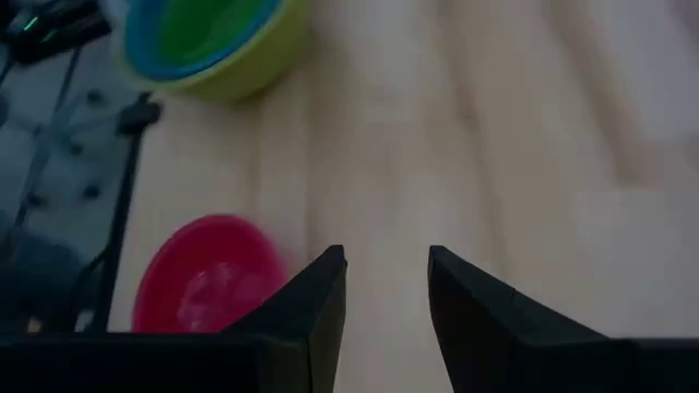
Query: Find the gripper displacement, left-right and up-down in the camera view, that aligns it with the pink-red bowl @ <204, 280>.
Result: Left: 120 mm; down: 94 mm.
Query: What's the along-axis gap between the gripper tips and the pink-red bowl @ <204, 280>?
Result: 129 mm.
